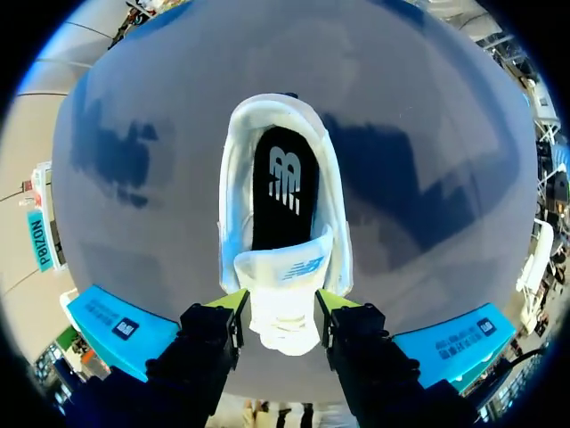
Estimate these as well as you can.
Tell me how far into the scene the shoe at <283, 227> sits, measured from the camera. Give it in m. 0.176 m
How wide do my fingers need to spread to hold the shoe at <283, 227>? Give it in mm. 89 mm
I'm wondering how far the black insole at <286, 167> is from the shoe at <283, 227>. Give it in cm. 5.6 cm
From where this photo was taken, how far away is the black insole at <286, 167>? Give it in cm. 16.0 cm
